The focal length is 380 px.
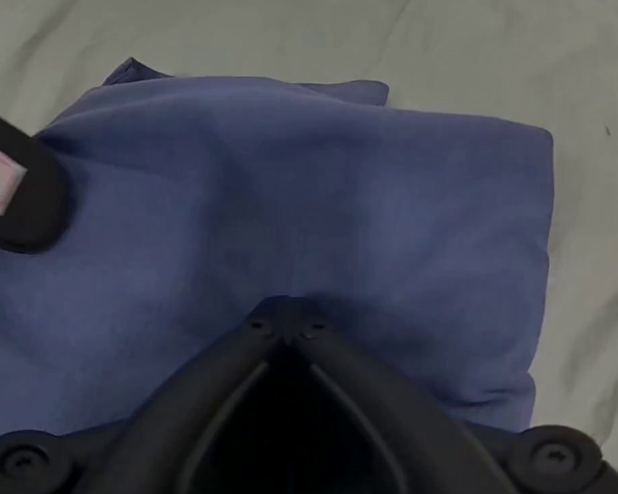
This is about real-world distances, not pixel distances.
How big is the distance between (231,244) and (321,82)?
0.359 feet

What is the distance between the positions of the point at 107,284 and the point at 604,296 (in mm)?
185

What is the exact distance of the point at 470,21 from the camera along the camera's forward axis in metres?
0.20

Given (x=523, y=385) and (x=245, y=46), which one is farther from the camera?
(x=245, y=46)

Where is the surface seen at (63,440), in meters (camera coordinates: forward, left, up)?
(0.061, 0.045, -0.041)

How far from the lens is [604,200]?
141mm

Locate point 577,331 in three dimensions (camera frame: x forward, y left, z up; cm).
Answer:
(12.2, -9.8, -3.8)

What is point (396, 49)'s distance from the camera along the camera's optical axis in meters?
0.20

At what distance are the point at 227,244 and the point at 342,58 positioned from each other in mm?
134

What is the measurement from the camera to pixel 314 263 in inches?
5.16

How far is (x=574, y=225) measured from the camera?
139mm

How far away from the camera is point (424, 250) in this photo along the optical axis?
125 mm

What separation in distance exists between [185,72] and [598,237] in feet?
0.79

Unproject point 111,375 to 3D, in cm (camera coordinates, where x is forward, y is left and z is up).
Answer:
(12.3, 6.7, -4.9)

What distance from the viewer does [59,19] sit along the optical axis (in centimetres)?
29.1

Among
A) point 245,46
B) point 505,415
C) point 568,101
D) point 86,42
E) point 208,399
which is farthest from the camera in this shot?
point 86,42

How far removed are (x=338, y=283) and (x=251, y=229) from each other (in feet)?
0.12

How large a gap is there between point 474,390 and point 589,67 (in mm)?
198

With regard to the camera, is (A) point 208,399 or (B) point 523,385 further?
(B) point 523,385

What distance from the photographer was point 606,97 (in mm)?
164

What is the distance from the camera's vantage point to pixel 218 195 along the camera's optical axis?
135mm

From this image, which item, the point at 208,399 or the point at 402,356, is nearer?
the point at 208,399

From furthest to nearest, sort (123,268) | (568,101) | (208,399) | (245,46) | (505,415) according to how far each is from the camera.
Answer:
(245,46) → (568,101) → (123,268) → (505,415) → (208,399)
